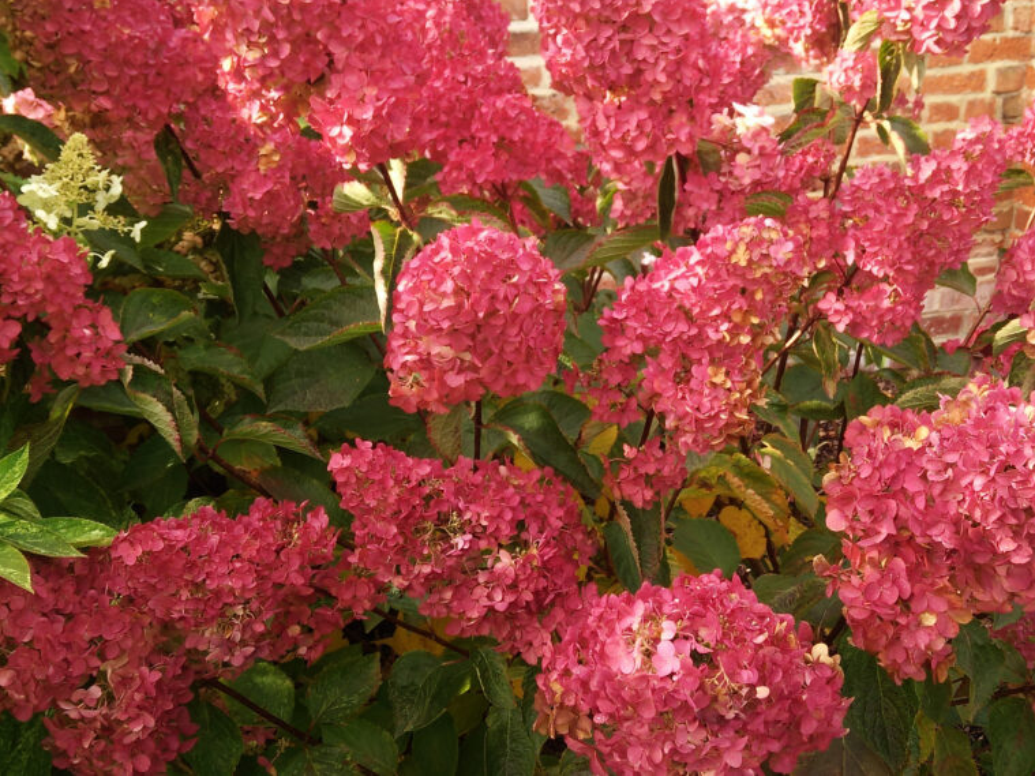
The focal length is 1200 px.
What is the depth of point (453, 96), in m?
0.727
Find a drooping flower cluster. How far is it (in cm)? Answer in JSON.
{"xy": [152, 90], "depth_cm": 76.2}
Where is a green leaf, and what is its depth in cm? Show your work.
Location: (878, 707)
Edge pixels: (848, 647), (903, 765)
Apparent size = √((903 − 848)² + (765 − 647)²) = 130 px
Real size ≈ 7.9 cm
Depth = focal length × real size / apparent size = 1200 × 7.9 / 130 = 72.9 cm
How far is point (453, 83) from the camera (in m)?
0.726
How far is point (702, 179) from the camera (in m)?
0.752
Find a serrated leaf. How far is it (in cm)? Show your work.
Location: (332, 319)
Edge pixels: (273, 334), (378, 304)
Apparent size = √((378 − 273)² + (334 − 304)²) = 109 px
Real size ≈ 7.0 cm
Depth = focal length × real size / apparent size = 1200 × 7.0 / 109 = 77.1 cm
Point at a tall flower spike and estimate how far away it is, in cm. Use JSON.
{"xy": [627, 47], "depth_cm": 69.5}
